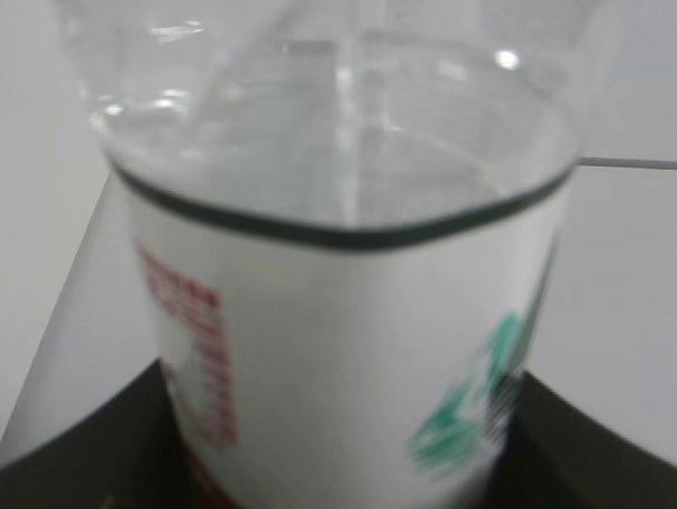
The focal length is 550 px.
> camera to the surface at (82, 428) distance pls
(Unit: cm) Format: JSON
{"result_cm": 7.8}
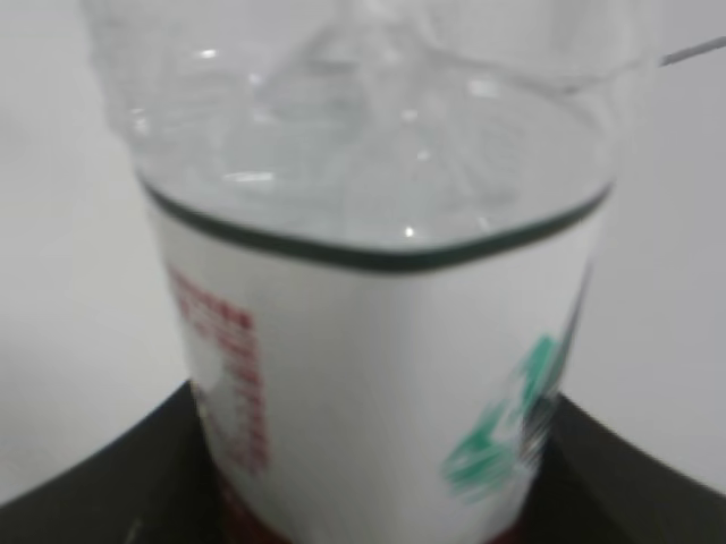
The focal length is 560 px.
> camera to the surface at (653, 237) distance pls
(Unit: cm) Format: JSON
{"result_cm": 29.6}
